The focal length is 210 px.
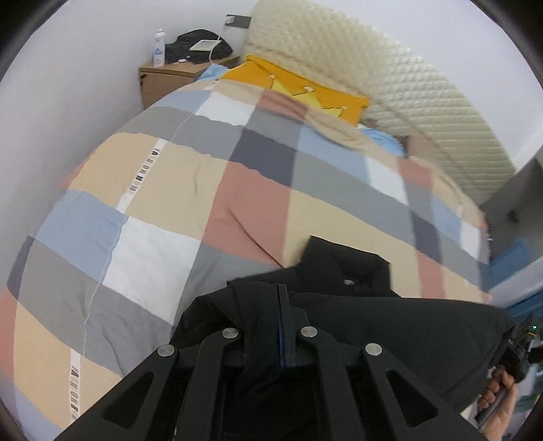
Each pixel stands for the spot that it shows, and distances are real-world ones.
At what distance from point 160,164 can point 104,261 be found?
266 millimetres

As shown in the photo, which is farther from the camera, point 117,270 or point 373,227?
point 373,227

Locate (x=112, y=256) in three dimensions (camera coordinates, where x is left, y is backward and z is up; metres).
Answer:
(0.305, -0.327, -0.040)

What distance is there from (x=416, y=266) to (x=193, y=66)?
1.22m

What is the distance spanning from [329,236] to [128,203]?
0.47 meters

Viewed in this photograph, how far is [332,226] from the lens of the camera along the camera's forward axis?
0.50m

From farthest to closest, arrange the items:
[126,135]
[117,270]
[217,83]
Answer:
[217,83] → [126,135] → [117,270]

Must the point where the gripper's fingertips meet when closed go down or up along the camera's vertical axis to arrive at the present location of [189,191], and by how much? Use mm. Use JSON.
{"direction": "up", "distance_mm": 134}

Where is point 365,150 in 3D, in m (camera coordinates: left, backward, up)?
(-0.373, -0.690, 0.328)

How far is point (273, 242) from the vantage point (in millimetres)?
440

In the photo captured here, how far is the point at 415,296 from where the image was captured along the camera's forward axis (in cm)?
47.3

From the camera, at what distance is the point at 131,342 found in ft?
0.90

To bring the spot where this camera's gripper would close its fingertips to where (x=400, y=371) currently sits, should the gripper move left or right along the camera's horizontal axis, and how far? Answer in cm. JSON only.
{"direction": "right", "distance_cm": 4.5}

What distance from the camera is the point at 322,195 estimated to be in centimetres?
54.1

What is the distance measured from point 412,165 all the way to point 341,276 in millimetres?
708

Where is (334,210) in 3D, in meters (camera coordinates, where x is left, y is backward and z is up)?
(-0.174, -0.528, 0.067)

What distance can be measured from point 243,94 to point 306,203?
0.49 metres

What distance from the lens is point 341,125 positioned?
0.66 meters

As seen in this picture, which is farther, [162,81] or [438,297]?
[162,81]

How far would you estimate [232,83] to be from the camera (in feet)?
2.09

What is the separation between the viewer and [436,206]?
0.67 meters

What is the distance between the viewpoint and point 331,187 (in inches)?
22.22

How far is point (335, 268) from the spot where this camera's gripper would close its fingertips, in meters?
0.29

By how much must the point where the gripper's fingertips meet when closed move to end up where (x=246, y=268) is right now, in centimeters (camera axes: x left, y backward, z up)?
(4.1, -27.0, -2.6)

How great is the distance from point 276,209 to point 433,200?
2.337 ft

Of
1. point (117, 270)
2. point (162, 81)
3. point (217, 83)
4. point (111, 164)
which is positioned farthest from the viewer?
point (162, 81)

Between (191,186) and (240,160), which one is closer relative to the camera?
(191,186)
